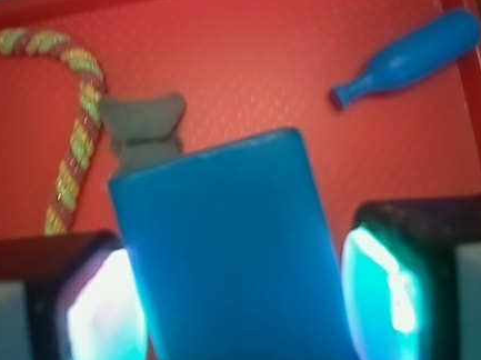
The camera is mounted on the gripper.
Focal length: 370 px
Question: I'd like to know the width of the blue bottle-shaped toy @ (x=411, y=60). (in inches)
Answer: Maybe 1.3 inches.

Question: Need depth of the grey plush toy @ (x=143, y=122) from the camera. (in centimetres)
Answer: Estimated at 24.3 centimetres.

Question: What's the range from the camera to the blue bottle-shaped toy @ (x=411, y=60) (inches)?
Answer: It's about 9.8 inches away.

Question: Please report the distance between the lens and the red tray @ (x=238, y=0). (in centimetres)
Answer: The depth is 28.0 centimetres.

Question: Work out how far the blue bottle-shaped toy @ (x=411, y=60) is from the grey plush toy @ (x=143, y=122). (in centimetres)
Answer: approx 18.7 centimetres

